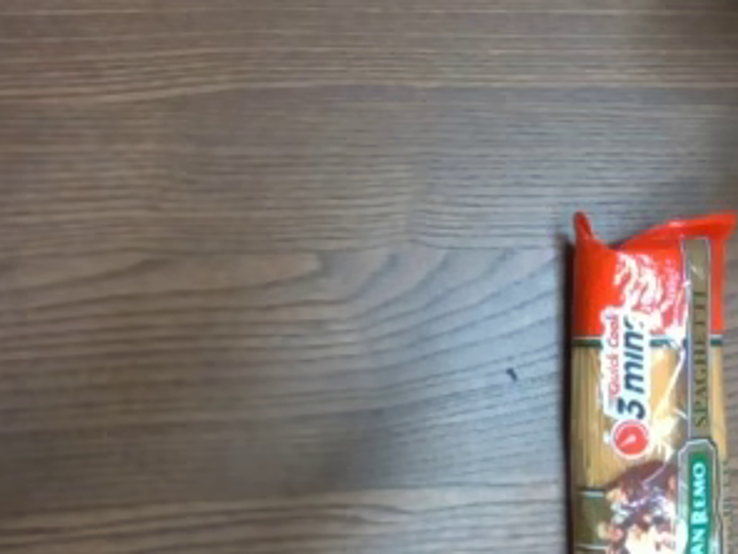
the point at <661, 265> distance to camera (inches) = 15.6
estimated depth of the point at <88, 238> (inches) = 17.1
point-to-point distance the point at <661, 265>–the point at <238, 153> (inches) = 8.9
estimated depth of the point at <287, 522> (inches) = 16.3
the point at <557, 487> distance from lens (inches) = 16.4
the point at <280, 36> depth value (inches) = 17.8
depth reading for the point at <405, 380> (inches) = 16.7
